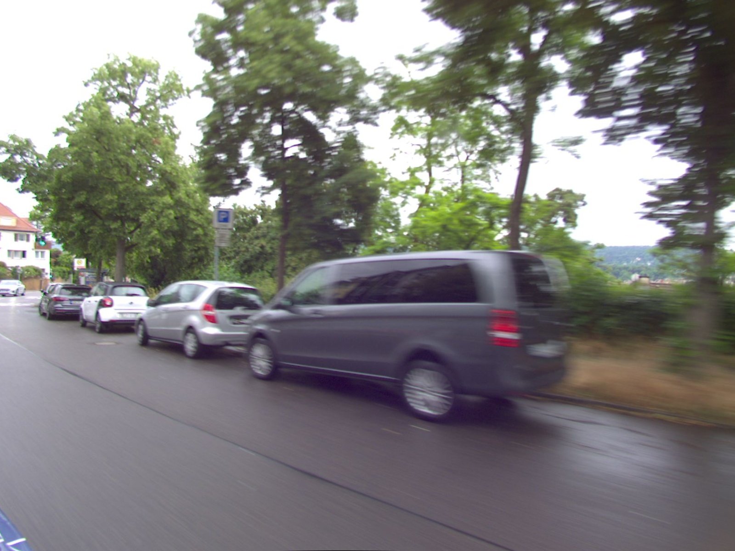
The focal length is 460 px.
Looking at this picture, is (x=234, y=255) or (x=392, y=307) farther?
(x=234, y=255)

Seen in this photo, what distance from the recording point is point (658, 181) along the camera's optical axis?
9306mm

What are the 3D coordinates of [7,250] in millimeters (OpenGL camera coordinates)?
(-59527, 3966, -72531)

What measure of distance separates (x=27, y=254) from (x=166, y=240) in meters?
72.1

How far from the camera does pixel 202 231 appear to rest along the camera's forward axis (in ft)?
72.2

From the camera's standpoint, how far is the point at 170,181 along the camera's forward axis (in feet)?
71.6

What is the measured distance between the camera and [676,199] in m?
9.20

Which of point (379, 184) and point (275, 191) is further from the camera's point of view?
point (275, 191)

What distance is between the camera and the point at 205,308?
357 inches

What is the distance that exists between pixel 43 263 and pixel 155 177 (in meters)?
71.9

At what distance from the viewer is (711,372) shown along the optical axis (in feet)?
19.6

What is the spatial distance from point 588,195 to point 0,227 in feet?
283

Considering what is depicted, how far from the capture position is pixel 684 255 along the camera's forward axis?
1844 cm

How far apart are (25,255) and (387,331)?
90.6 m

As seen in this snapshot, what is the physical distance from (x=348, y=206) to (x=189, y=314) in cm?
400

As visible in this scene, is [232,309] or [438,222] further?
[438,222]

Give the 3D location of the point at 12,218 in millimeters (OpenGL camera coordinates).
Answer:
(-59124, 9145, -73166)

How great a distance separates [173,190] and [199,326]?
50.8 feet

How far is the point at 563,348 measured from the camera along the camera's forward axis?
527cm

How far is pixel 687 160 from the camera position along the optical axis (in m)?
9.33

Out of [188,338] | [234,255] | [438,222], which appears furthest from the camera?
[234,255]

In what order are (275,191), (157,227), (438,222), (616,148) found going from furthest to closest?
(157,227) > (438,222) > (275,191) > (616,148)

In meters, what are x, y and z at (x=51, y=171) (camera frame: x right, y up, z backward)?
(-14.53, 4.66, -20.27)
